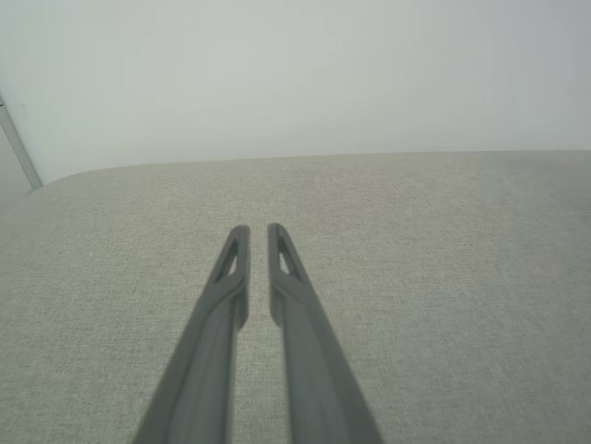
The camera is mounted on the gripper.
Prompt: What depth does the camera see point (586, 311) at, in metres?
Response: The camera is 0.237 m from point (586, 311).

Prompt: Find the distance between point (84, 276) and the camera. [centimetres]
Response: Roughly 26.4 cm.

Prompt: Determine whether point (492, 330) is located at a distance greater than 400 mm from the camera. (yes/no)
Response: no

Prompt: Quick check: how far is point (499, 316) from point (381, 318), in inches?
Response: It's about 3.4 in.

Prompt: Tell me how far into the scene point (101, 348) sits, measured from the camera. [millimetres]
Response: Approximately 209 mm.

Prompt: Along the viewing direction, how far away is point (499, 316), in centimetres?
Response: About 23.3 cm.

